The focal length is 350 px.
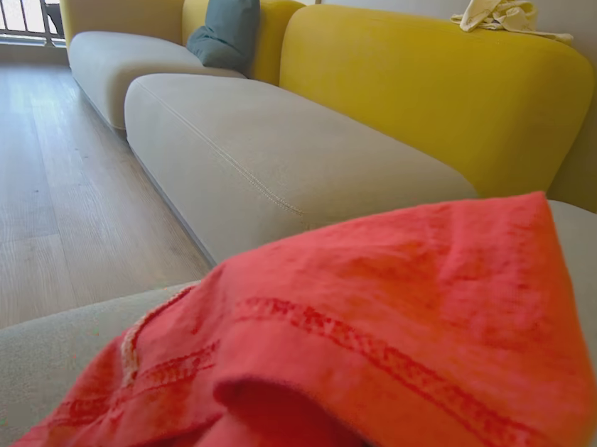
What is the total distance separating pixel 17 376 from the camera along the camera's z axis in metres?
0.26

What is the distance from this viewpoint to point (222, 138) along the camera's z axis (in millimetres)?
764

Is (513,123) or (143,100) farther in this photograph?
(143,100)

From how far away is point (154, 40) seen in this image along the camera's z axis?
6.037 feet

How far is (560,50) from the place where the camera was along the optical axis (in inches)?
26.27

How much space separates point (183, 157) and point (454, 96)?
671 mm

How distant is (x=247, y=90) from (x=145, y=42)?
964 mm

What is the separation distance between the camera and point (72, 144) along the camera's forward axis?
1.51 m

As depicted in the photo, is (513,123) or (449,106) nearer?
(513,123)

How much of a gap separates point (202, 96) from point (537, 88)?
2.733 feet

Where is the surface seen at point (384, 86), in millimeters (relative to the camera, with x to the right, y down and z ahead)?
(255, -405, 1015)

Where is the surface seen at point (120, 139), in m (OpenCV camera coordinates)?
(-0.747, -0.357, 1.607)

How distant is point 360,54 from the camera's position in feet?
3.57

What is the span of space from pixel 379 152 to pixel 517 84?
1.109ft

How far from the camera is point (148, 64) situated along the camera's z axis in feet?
4.48

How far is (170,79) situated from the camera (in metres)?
1.17

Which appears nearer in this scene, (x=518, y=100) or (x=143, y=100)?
(x=518, y=100)

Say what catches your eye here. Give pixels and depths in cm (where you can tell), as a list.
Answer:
- yellow backrest (434, 92): 87.8 cm
- plain red garment (378, 348)
